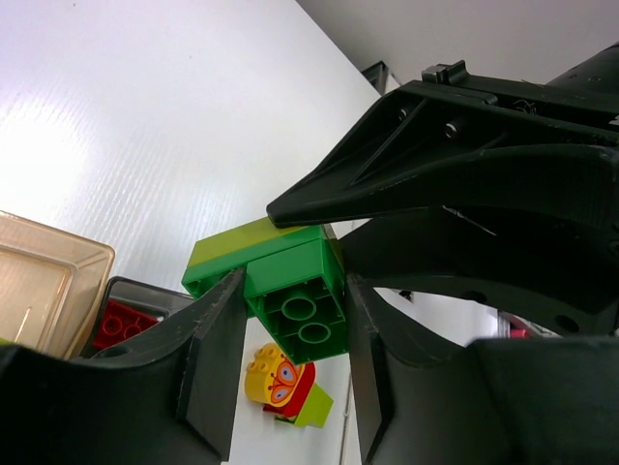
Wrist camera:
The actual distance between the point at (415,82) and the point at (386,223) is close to 7 cm.
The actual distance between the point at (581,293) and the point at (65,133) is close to 35 cm.
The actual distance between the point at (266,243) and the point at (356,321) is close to 7 cm.
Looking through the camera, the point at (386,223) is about 19 cm away.
